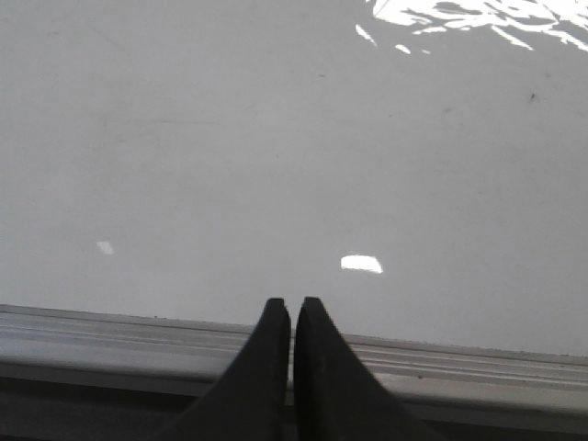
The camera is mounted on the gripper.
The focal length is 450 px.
Query: How far away from the viewer does pixel column 301, row 29 sit?
Options: 6.9 in | 4.7 in
Result: 6.9 in
Query: Estimate the distance between the camera and pixel column 417, row 102.
Options: 2.1 in | 6.7 in | 3.7 in | 1.2 in
Result: 6.7 in
Query: what is distance of pixel column 257, row 52 to the camera
Options: 12.2 in | 6.9 in | 3.9 in
Result: 6.9 in
Query: Where along the depth axis is pixel column 361, row 163, counting from the camera?
Options: 1.9 in | 6.7 in | 12.8 in | 3.5 in
Result: 6.7 in
Query: Depth to pixel column 366, row 337, please.
Options: 6.7 in | 2.1 in | 3.8 in | 1.2 in
Result: 6.7 in
Query: how far is pixel column 185, row 368 from pixel column 256, row 200 in real life
Options: 2.7 in | 4.9 in | 1.4 in
Result: 2.7 in
Query: Need depth of pixel column 256, row 200 from the camera.
Options: 4.6 in | 6.8 in
Result: 6.8 in
